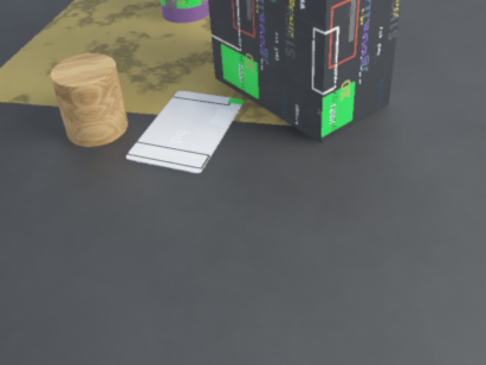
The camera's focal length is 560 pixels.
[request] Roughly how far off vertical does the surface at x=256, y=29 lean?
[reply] around 0°
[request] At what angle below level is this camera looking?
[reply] around 41°
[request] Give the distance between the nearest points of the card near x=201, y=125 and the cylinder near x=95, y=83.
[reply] around 0.6 inches
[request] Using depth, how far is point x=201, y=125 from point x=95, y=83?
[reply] around 3.2 inches
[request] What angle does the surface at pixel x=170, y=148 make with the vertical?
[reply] around 90°
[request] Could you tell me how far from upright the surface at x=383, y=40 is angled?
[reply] around 0°
